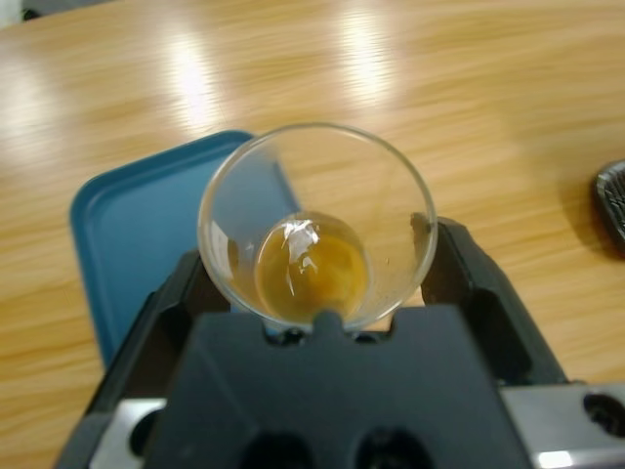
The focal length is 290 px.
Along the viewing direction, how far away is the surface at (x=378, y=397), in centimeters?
It's about 4.4 cm away.

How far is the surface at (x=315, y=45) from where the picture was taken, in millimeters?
The camera is 290 mm from the surface at (x=315, y=45).

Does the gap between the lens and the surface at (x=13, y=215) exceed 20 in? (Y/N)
N

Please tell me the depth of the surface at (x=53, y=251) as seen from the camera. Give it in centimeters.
22.8 cm.

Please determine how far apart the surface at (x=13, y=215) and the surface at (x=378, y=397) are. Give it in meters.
The distance is about 0.334 m.

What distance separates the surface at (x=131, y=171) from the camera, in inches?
Around 9.5 in.

